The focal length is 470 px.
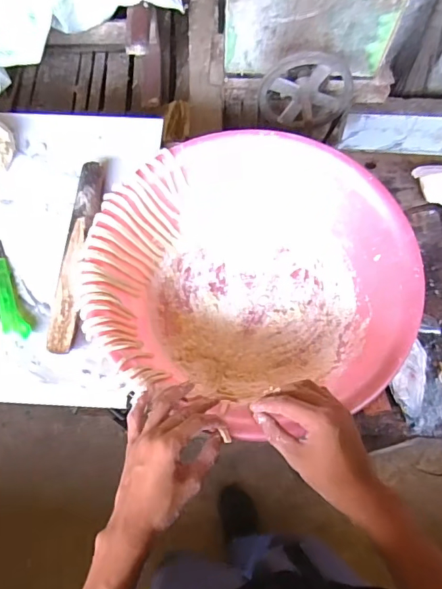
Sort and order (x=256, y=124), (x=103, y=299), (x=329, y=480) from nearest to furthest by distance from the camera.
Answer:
(x=329, y=480) < (x=103, y=299) < (x=256, y=124)

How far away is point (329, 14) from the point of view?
0.98 meters

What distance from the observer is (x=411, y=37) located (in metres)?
1.85

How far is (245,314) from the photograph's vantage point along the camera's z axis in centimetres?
68.6

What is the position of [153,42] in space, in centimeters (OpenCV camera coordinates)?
(-18.2, -67.3, 128.9)

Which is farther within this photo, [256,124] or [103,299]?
[256,124]

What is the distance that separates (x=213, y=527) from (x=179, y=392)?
3.201 ft

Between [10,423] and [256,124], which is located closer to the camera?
[256,124]

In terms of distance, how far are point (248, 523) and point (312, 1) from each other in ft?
4.36

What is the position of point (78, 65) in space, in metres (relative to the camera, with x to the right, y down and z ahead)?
(-0.429, -0.687, 1.443)

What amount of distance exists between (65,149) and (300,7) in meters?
0.56

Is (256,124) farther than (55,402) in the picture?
Yes

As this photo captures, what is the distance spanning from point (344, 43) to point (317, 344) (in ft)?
2.41

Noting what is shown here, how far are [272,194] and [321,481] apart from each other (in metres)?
0.43

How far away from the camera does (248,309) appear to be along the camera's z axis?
688mm

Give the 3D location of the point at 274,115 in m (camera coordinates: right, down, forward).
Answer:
(0.125, -0.420, 1.123)

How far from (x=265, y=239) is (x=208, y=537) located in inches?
38.02

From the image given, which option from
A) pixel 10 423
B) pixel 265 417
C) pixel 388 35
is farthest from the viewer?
pixel 10 423

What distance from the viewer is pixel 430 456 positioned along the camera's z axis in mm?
1457

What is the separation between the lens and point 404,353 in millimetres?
540

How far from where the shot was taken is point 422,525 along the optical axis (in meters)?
1.39

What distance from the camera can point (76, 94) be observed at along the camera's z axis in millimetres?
1386

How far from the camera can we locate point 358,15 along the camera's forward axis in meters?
0.98
